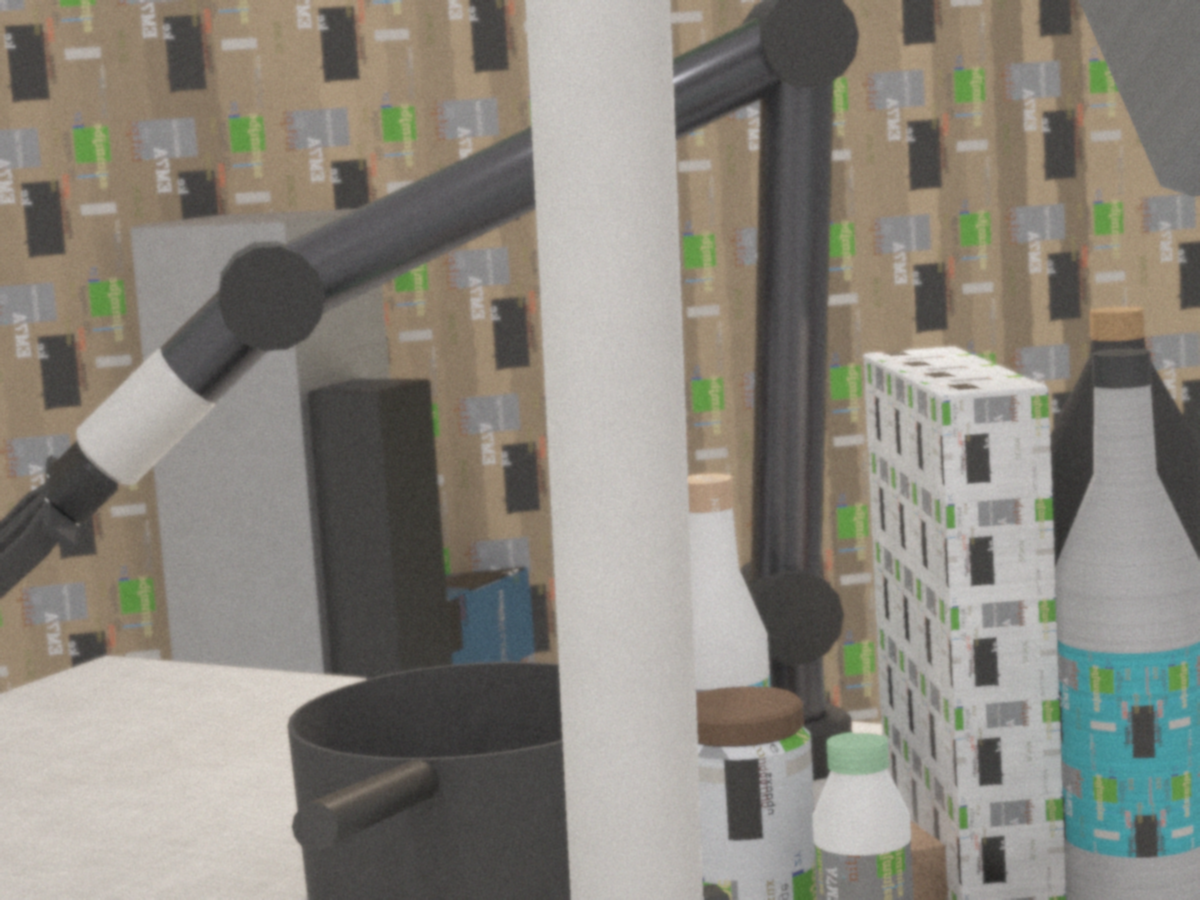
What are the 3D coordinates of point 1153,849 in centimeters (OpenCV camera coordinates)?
(28.8, 20.8, 116.1)

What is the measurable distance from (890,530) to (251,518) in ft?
6.775

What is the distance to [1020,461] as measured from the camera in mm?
1163

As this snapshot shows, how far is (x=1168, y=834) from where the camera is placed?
3.810 ft

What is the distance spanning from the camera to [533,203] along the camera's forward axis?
136.5 cm

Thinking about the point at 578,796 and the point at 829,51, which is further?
the point at 829,51

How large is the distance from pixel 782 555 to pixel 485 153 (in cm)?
32.5

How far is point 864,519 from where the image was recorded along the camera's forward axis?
3.747m

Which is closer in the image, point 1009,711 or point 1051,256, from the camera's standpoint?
point 1009,711

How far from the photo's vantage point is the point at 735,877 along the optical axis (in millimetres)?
1166

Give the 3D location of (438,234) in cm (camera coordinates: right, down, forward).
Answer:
(-9.7, -13.0, 134.2)

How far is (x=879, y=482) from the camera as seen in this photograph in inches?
52.42

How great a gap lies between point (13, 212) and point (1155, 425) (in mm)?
2503

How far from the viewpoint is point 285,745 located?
1.624 m

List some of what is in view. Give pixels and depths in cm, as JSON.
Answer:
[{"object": "jar", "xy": [755, 793], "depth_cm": 115.8}]

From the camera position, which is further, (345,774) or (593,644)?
(345,774)

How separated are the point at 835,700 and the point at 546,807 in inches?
104.31

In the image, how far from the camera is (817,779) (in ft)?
4.784
